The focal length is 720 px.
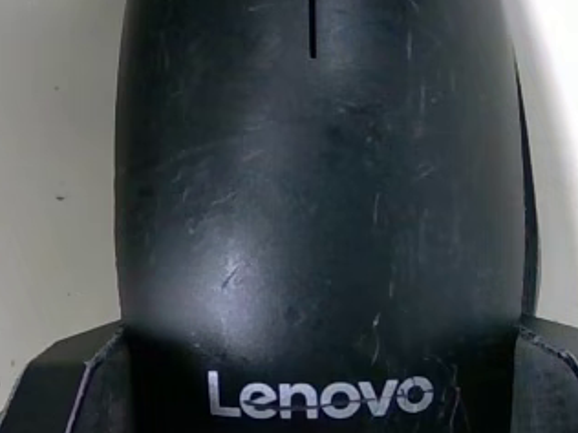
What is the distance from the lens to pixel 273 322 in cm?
8.2

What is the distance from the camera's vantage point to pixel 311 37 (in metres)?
0.093

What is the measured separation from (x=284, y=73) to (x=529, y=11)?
5.8 centimetres

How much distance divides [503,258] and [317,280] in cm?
2.5

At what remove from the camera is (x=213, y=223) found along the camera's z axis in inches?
3.39

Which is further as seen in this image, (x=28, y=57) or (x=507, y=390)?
(x=28, y=57)

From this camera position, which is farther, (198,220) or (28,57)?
(28,57)

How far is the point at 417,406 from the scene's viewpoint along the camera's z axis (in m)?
0.083

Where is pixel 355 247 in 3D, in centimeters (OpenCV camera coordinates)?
(0.8, 0.4, 8.4)

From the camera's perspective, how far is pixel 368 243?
8.5 cm

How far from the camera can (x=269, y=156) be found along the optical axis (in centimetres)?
8.8

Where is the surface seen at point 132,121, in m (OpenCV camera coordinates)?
(-0.021, -0.013, 0.099)

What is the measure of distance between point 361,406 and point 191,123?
0.134ft

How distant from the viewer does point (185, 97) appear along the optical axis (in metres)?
0.094

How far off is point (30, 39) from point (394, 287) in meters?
0.086

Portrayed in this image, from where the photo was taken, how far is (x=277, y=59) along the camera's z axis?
0.303 feet

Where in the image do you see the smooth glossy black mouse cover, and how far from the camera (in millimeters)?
(321, 223), 85 millimeters
